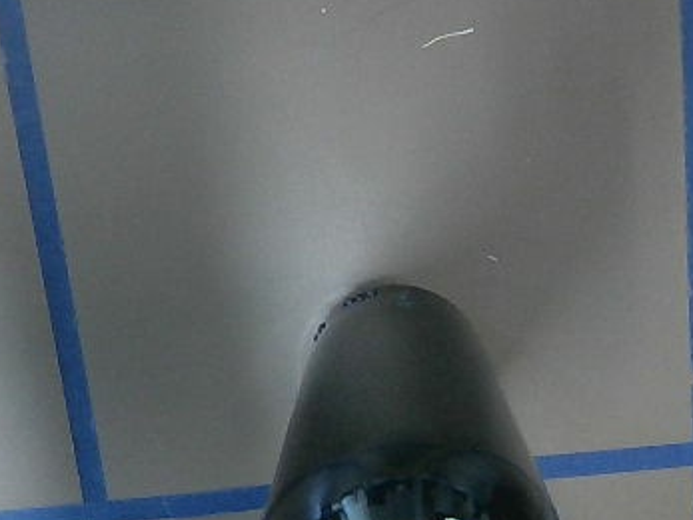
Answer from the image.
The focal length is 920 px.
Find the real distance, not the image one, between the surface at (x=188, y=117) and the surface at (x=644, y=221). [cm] 17.0 cm
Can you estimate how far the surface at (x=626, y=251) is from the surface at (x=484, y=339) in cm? 6.1 cm
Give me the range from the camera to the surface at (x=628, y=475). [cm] 35.5 cm
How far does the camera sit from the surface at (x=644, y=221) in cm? 33.7 cm
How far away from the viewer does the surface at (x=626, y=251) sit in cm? 33.9 cm
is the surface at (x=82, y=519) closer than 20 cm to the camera no
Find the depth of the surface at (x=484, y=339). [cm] 34.7 cm
